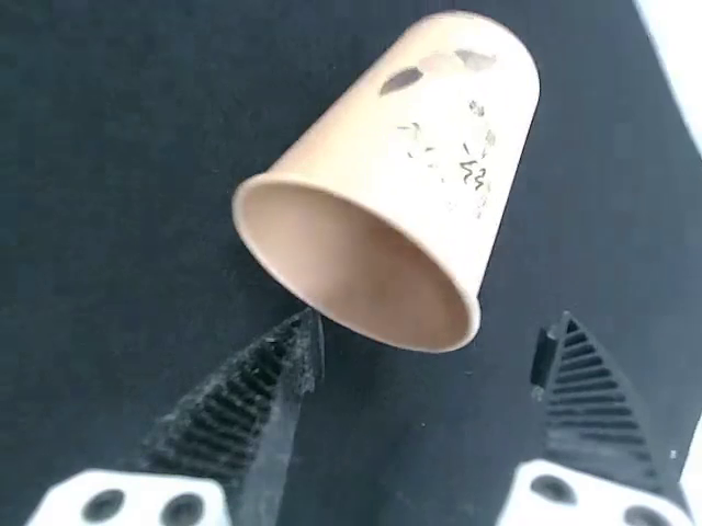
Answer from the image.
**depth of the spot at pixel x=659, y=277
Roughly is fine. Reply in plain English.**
Its depth is about 0.35 m.

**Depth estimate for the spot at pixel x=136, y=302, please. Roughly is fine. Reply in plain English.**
I'd say 0.15 m.

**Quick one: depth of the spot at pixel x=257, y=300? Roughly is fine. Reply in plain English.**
I'd estimate 0.18 m.

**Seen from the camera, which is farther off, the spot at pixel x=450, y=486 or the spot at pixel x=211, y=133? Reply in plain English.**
My answer is the spot at pixel x=450, y=486.

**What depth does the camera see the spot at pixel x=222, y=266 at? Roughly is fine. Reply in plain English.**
I'd say 0.17 m.

